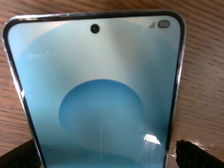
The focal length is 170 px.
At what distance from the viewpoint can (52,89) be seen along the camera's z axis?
0.235ft

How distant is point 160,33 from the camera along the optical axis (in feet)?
0.215

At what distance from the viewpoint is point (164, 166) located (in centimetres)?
9.6

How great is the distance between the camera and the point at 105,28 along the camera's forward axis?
63 millimetres

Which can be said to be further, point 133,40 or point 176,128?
point 176,128

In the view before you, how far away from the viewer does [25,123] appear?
89 millimetres

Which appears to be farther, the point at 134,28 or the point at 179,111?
the point at 179,111

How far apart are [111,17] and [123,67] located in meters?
0.019

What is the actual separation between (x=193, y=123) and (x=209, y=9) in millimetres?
60

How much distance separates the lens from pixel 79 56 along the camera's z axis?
66 millimetres

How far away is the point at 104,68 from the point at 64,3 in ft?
0.098

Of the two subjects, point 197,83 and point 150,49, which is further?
point 197,83

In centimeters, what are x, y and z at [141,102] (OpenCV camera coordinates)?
(1.3, 0.8, 7.7)

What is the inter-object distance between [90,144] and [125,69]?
0.042 metres

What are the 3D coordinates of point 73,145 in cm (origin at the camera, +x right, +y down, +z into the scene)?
(-1.9, 3.0, 8.4)

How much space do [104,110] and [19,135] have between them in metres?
0.051

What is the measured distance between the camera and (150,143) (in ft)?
0.287

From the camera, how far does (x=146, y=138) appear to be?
3.37 inches

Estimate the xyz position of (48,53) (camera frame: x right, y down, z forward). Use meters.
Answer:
(-0.024, -0.012, 0.066)

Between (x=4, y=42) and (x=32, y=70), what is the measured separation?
0.015 metres

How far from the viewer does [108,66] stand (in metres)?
0.069
